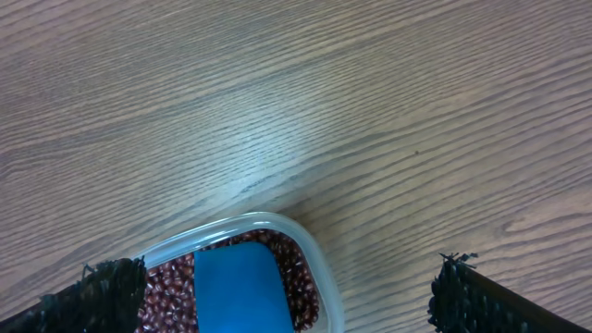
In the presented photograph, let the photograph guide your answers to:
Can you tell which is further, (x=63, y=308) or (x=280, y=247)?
(x=280, y=247)

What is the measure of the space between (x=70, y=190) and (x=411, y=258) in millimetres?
310

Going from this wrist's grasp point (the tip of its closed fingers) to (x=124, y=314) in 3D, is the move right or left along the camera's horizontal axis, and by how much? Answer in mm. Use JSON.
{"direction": "left", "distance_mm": 47}

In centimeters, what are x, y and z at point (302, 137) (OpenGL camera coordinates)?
(0.8, 2.5, -27.2)

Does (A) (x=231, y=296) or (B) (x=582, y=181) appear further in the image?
(B) (x=582, y=181)

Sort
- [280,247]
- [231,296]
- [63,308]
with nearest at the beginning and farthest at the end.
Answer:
[63,308] → [231,296] → [280,247]

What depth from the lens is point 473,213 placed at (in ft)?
0.889

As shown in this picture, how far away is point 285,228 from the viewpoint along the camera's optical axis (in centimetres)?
19.8

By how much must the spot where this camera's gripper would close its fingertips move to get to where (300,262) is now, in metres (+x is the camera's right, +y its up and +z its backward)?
(0.005, -0.040, -0.136)

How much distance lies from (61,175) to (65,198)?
21 mm

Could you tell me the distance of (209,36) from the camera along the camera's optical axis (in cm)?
27.6

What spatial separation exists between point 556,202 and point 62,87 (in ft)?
1.524

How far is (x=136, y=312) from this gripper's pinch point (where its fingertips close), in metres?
0.048

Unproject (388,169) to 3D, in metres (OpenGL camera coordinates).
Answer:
(0.087, -0.004, -0.272)

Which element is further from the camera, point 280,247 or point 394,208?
point 394,208

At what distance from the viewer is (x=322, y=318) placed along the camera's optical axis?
226 mm

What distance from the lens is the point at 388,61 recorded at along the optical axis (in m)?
0.279

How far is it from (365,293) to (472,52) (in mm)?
245

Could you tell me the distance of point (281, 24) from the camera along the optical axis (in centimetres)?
27.9

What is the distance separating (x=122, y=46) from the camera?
27.4cm

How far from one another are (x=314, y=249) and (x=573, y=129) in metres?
0.275

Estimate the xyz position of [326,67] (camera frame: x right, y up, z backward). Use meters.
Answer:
(0.031, 0.090, -0.277)

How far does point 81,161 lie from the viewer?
0.873ft

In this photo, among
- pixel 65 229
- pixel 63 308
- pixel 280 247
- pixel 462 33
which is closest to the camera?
pixel 63 308

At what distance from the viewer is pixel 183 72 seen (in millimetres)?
274

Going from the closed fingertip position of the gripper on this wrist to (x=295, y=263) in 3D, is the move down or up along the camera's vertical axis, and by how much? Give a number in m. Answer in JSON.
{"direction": "down", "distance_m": 0.040}

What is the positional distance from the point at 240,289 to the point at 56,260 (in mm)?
202
